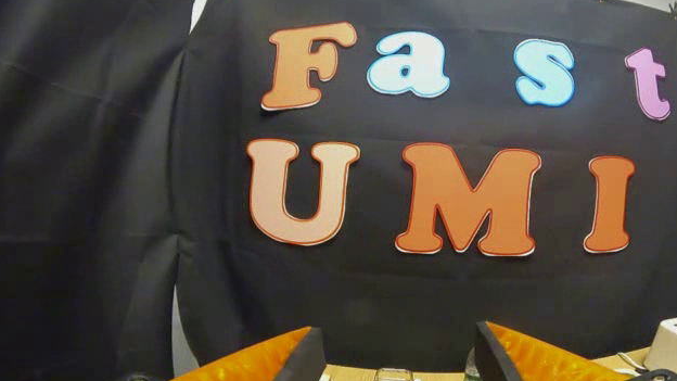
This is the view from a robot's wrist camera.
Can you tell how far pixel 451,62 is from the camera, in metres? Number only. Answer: 0.806
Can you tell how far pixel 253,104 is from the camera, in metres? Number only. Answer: 0.925
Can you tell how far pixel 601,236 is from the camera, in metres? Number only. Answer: 0.722
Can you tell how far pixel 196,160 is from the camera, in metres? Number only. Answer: 0.945
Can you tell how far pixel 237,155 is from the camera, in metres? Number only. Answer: 0.943
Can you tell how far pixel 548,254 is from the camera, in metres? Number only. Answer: 0.762
